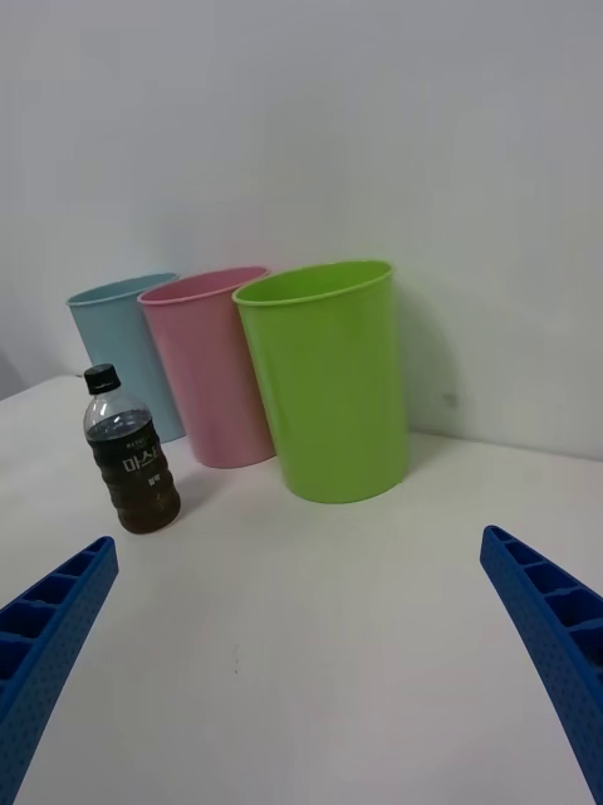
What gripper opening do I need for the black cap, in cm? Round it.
3

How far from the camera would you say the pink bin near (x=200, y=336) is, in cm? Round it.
55

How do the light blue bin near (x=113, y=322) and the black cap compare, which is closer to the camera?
black cap

